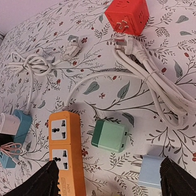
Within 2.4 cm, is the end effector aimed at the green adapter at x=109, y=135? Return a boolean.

false

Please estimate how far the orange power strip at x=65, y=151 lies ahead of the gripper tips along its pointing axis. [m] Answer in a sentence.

Along the gripper's pointing direction, the orange power strip at x=65, y=151 lies ahead of the fingertips by 0.085 m.

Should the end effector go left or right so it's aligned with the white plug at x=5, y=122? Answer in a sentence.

Horizontally, the white plug at x=5, y=122 is offset from the gripper to the left.

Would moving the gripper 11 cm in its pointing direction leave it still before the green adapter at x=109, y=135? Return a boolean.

false

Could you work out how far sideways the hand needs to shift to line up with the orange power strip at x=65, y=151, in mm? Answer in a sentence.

I need to move sideways to line up with the orange power strip at x=65, y=151, and the move is 67 mm left.

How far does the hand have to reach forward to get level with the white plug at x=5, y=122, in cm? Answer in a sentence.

Measured along the approach axis, the fingertips are short of the white plug at x=5, y=122 by 12.4 cm.

